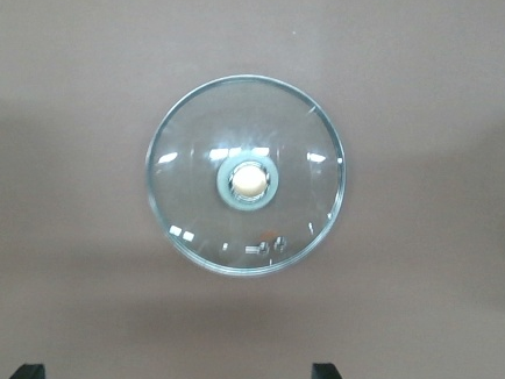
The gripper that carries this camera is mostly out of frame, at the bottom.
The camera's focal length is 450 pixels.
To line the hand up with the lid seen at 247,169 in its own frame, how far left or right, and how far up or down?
It's 0.054 metres to the right and 0.071 metres up in the gripper's frame.
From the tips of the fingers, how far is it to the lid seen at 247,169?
0.366 metres from the fingertips.
